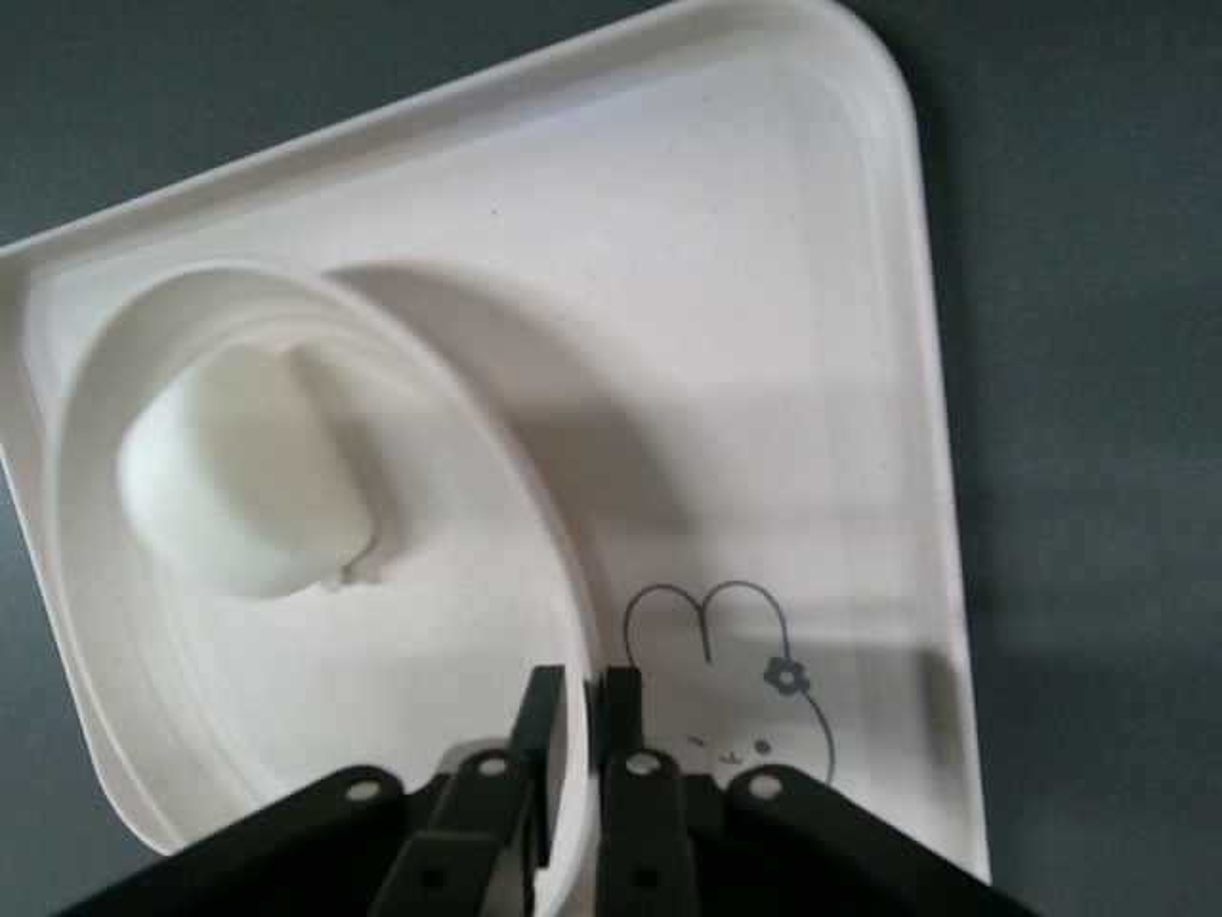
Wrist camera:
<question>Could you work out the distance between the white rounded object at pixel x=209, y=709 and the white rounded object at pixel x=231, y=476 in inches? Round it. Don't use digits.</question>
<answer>four inches</answer>
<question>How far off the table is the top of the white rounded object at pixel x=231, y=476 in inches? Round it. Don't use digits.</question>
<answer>two inches</answer>
